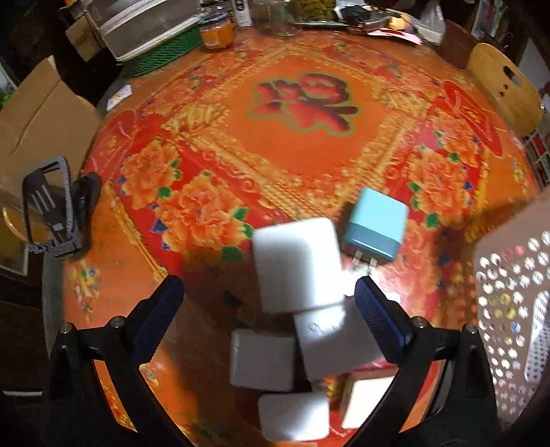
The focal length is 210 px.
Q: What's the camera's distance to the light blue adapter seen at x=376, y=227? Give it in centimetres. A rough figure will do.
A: 14
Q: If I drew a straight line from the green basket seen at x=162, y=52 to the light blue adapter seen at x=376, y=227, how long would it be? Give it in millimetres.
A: 500
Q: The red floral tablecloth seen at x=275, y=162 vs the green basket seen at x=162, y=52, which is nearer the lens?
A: red floral tablecloth
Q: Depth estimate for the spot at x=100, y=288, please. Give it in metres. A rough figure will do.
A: 0.18
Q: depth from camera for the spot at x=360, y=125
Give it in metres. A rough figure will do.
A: 0.21
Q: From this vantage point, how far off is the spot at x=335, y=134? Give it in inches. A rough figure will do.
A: 8
